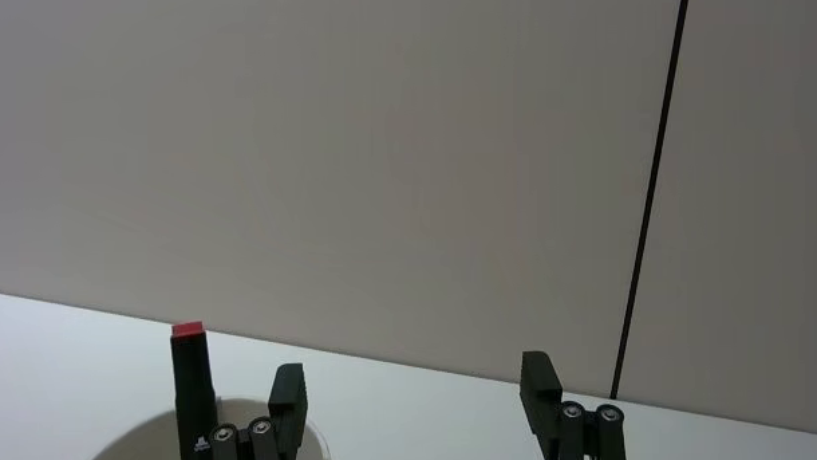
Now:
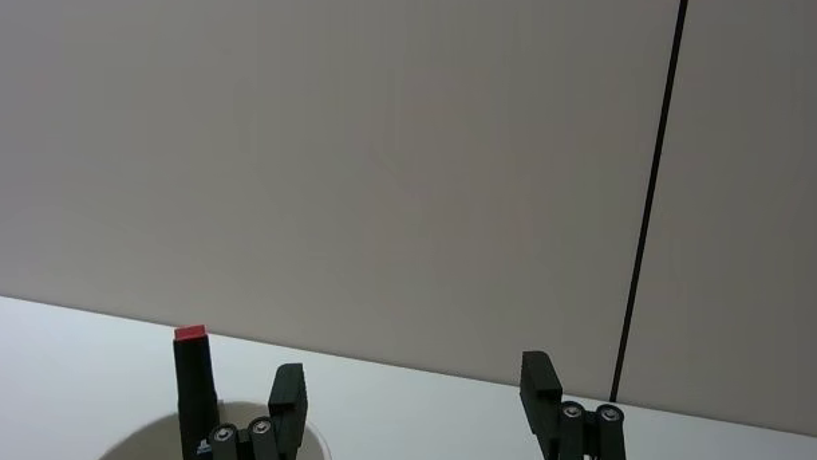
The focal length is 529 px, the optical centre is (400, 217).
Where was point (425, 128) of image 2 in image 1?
[425, 125]
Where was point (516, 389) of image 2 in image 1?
[516, 387]
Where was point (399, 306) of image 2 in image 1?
[399, 304]
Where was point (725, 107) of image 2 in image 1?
[726, 106]
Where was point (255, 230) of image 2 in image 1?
[254, 227]
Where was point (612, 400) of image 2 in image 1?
[613, 397]
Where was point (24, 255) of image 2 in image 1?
[22, 252]
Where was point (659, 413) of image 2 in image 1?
[659, 412]
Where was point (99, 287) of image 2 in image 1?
[98, 285]
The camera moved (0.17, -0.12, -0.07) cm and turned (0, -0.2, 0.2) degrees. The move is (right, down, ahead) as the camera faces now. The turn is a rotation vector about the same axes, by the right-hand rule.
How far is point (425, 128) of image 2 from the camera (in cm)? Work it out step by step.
In image 1: (425, 125)
Lens distortion: small
Without the rotation = (425, 125) rotated by (0, 0.2, -0.2) degrees = (427, 125)
Parallax in y = 125 - 128 = -3 px, too small to triangulate
Depth by eye ≈ 36.2 cm
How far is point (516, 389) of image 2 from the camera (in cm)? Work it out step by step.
In image 1: (516, 387)
Lens distortion: small
Without the rotation = (516, 387) rotated by (0, 0.2, -0.2) degrees = (519, 387)
Parallax in x = 519 - 516 = 3 px, too small to triangulate
Depth by eye ≈ 39.7 cm
